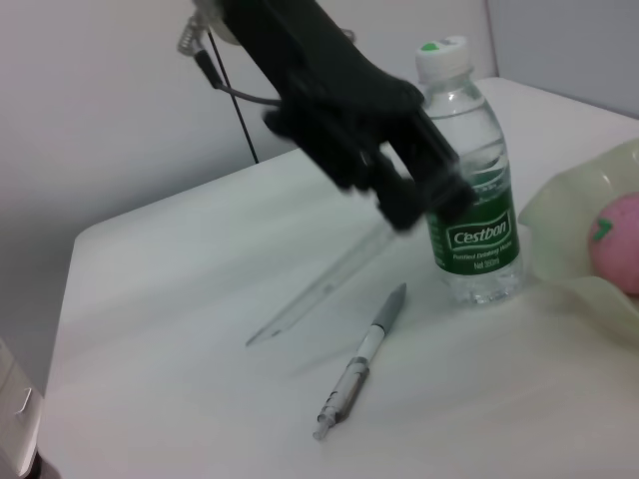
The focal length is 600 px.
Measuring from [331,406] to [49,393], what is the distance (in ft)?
0.823

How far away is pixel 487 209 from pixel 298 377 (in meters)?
0.170

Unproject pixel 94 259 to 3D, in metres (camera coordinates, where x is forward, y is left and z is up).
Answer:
(0.683, 0.260, -0.021)

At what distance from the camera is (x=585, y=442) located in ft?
1.028

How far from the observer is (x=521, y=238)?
48.8cm

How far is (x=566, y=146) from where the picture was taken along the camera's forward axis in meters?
0.606

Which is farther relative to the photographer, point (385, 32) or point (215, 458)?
point (385, 32)

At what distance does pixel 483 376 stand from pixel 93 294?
408mm

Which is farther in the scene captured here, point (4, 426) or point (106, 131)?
point (4, 426)

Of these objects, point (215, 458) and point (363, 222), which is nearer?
point (215, 458)

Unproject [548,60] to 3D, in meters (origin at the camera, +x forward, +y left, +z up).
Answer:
(0.719, -0.262, 0.213)

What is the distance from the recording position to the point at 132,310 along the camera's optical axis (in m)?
0.561

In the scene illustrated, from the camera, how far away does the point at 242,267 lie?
1.883 ft

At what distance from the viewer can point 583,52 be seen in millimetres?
655

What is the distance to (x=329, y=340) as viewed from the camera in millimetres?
441

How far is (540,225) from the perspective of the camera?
16.11 inches

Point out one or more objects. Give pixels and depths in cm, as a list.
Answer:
- bottle [481,234]: 39.5 cm

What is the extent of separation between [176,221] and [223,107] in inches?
6.77
